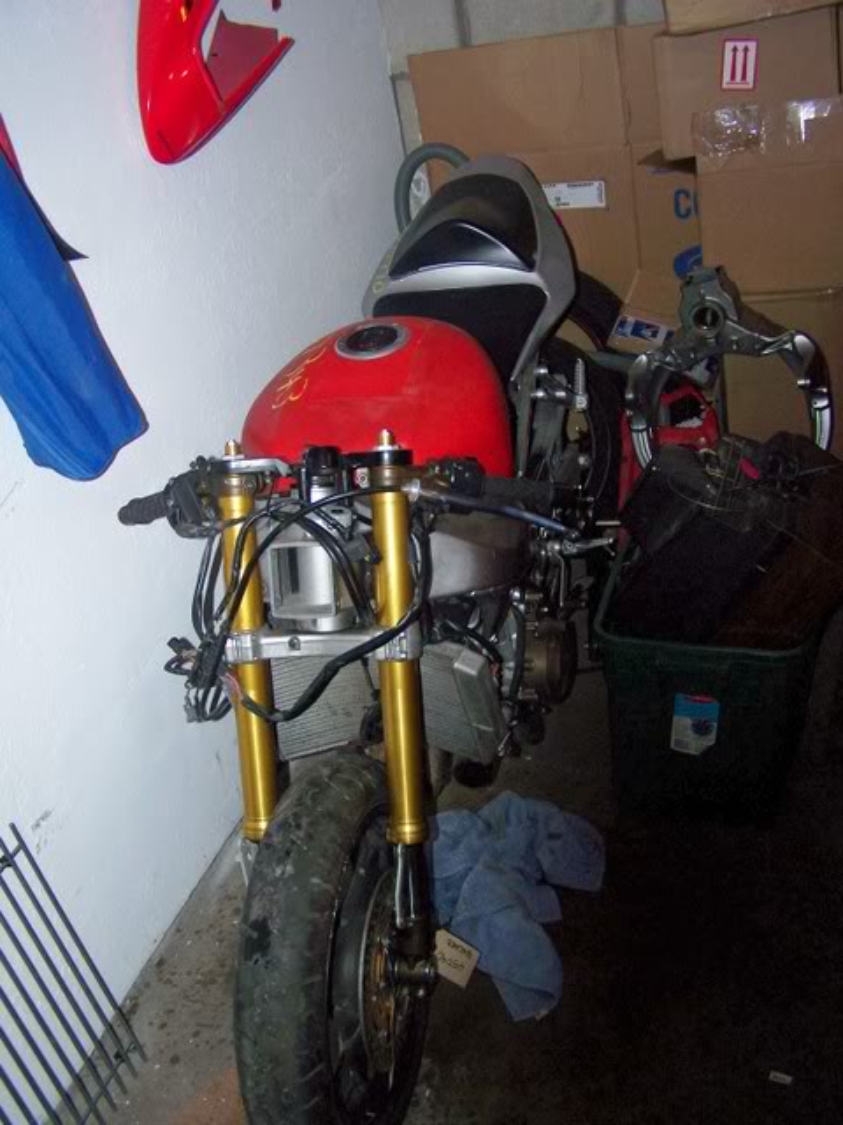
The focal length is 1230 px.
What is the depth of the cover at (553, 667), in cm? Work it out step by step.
Opposite edges: (554, 619), (547, 707)
Actual size: about 15.3 cm
Size in pixels = sqrt((554 - 547)^2 + (707 - 619)^2) = 88 px
Distance = focal length * actual size / size in pixels = 1230 * 15.3 / 88 = 213.9 cm
